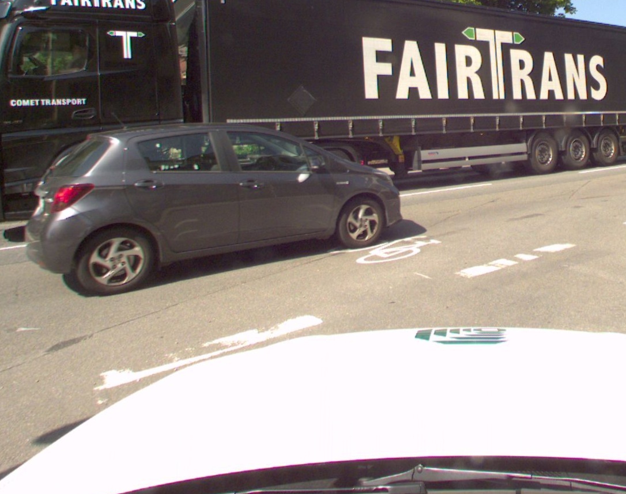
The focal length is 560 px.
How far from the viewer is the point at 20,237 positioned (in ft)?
18.3

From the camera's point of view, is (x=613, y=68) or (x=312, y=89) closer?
(x=312, y=89)

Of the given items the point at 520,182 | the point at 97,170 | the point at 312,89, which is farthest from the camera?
the point at 520,182

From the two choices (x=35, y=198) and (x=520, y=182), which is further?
(x=520, y=182)

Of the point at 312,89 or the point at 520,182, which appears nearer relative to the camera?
the point at 312,89

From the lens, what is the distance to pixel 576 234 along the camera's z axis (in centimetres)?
646

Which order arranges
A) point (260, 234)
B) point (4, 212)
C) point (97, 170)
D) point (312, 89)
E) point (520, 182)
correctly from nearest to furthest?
point (4, 212) → point (97, 170) → point (260, 234) → point (312, 89) → point (520, 182)

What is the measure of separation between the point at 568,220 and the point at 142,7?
7161 millimetres

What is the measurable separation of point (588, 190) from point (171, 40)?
302 inches

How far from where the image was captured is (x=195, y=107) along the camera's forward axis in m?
9.68

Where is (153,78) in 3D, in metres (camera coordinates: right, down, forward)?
(-2.43, -2.61, 9.24)

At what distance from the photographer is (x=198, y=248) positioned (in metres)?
6.14

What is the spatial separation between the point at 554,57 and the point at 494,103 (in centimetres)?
262

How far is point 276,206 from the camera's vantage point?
248 inches

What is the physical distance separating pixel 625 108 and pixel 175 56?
12000 mm

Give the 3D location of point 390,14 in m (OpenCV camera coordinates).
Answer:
(1.48, -4.52, 10.60)

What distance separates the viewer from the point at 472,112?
38.6 ft

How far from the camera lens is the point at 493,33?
11.9 m

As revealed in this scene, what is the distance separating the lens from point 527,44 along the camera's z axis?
1248 cm

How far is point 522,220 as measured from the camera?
296 inches

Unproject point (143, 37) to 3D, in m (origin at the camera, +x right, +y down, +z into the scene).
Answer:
(-2.57, -3.22, 9.07)

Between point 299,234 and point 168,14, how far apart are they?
503cm

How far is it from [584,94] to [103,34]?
1112cm
